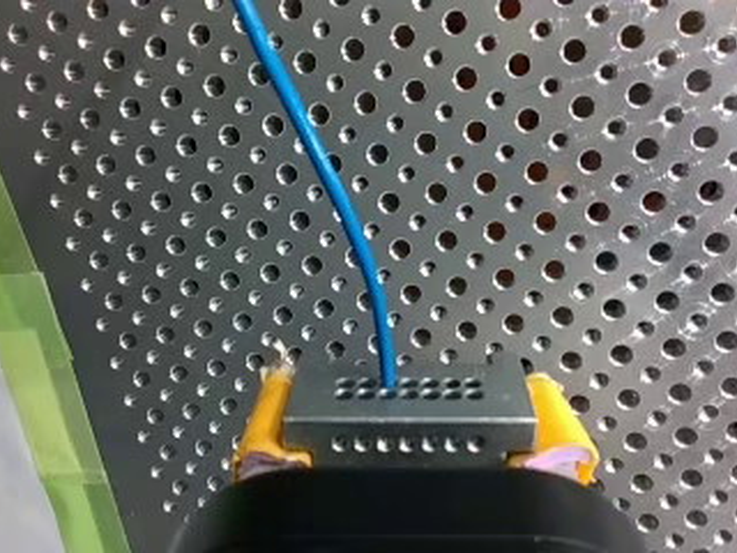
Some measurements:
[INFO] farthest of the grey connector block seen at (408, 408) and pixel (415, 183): pixel (415, 183)
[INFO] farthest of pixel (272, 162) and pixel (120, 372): pixel (120, 372)
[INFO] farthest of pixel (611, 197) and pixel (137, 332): pixel (137, 332)
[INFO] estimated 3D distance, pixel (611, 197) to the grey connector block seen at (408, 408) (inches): 7.5
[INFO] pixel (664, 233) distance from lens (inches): 10.3
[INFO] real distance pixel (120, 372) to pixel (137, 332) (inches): 1.0
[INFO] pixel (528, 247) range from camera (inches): 11.1
